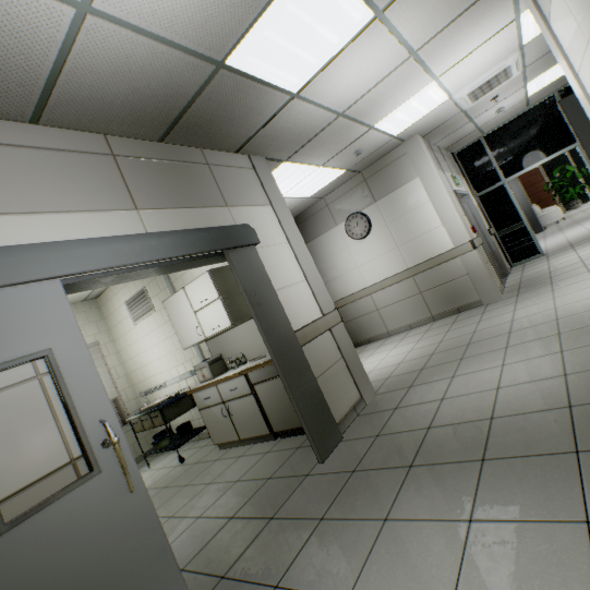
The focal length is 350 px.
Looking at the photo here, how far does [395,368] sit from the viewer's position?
497 centimetres

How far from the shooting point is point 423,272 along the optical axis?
665 centimetres

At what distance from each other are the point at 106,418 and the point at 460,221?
19.7 feet

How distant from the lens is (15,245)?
2.05 m

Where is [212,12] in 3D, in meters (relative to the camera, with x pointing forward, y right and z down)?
(2.17, -0.53, -1.82)

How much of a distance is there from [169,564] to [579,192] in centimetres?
2133

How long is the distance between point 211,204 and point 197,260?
0.71 m

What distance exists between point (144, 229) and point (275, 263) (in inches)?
56.9

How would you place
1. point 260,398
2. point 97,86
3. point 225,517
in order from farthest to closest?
point 260,398 → point 225,517 → point 97,86

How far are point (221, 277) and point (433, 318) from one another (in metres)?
4.26

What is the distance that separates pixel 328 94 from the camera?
366 centimetres

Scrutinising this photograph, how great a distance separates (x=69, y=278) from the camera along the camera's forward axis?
7.39 feet

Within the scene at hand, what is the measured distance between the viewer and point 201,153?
3.62 meters

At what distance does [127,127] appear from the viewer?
2852mm

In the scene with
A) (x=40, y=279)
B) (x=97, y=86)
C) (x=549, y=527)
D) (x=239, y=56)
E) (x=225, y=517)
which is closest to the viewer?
(x=549, y=527)

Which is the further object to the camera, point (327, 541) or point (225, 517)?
point (225, 517)

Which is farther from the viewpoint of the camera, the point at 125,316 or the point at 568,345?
the point at 125,316

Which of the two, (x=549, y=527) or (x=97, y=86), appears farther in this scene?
(x=97, y=86)

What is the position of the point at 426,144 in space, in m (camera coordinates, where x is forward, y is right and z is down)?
(6.64, 2.59, -2.97)

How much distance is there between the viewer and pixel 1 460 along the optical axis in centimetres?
178

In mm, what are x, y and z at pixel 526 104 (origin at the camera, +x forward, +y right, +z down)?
(7414, 5137, -4254)

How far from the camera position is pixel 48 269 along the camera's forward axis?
6.86 ft

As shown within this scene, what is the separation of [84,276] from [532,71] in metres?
7.32
